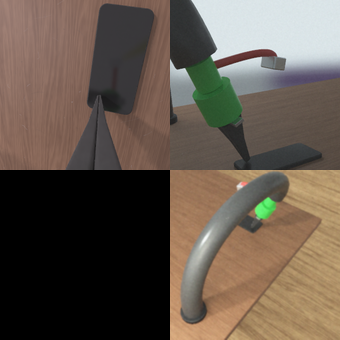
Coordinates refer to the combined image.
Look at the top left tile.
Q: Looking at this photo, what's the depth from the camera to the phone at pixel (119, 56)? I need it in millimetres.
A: About 155 millimetres.
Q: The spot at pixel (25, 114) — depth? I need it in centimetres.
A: 23.4 centimetres from the camera.
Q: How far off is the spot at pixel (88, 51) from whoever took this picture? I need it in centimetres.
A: 17.5 centimetres or so.
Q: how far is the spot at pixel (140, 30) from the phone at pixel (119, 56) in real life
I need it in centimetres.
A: 4.6 centimetres
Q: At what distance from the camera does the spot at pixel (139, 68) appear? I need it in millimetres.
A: Somewhere near 150 millimetres.
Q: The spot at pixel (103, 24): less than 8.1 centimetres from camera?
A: No
